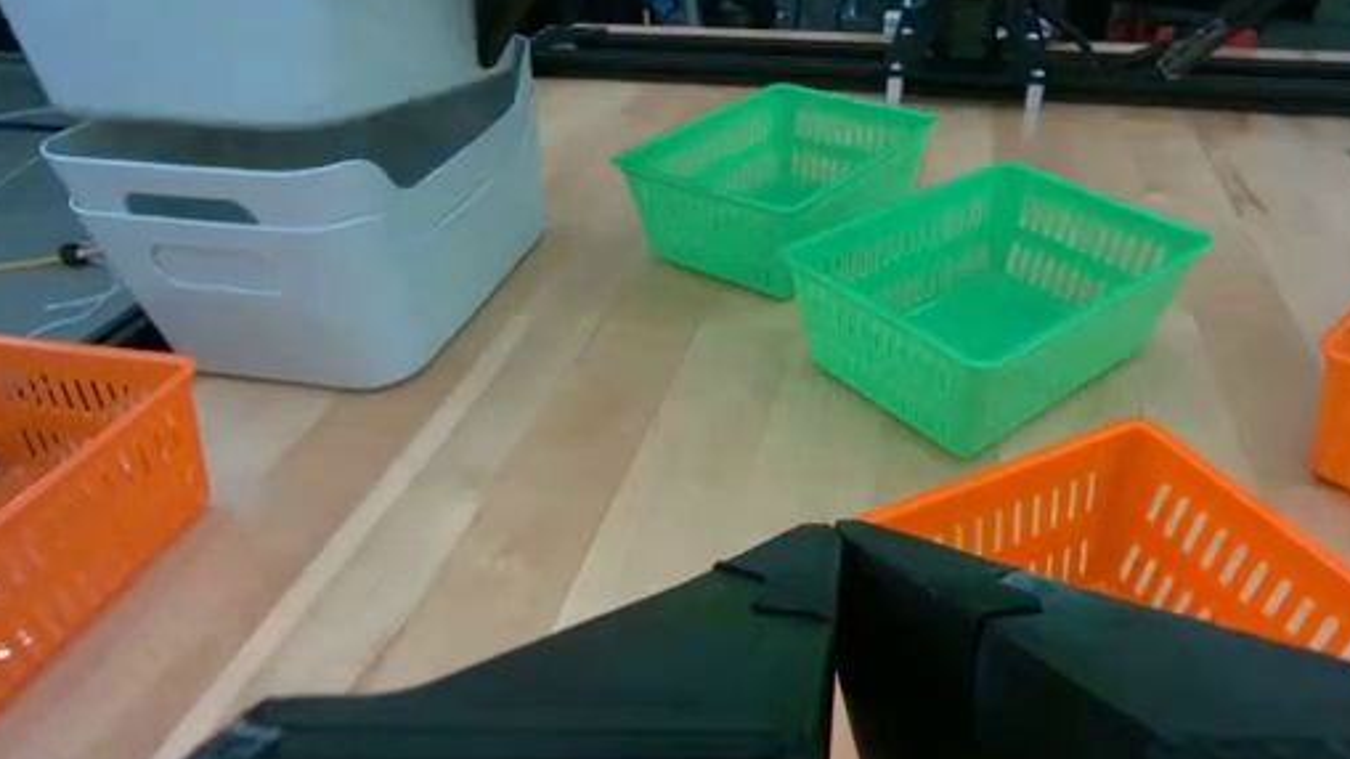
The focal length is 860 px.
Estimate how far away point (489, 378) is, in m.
0.41
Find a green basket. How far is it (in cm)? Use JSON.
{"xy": [980, 293], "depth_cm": 45.8}
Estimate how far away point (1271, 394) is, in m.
0.40
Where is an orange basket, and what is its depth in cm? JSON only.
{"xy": [49, 433], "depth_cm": 32.8}
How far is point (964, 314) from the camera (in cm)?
44.3
